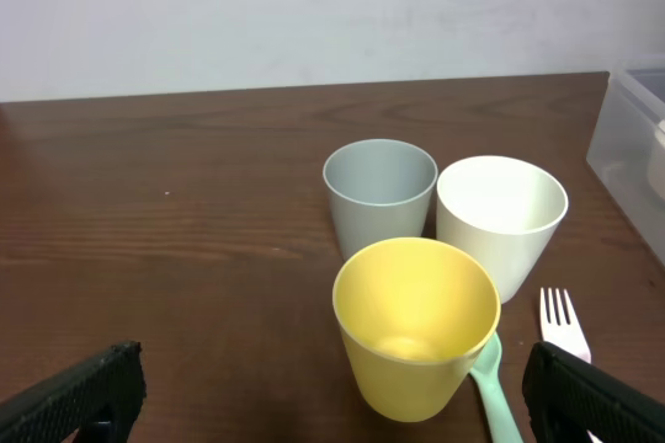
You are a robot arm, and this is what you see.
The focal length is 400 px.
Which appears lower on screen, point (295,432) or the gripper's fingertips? point (295,432)
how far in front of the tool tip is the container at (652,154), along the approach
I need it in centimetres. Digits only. 22.1
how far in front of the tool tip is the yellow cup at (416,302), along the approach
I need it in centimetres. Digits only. 12.2
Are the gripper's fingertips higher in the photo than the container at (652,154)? no
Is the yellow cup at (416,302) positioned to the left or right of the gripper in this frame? right
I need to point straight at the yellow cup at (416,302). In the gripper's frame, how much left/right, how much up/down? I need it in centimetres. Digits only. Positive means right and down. [5.4, 7.5]
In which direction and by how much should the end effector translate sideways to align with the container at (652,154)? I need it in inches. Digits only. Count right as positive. 9.7
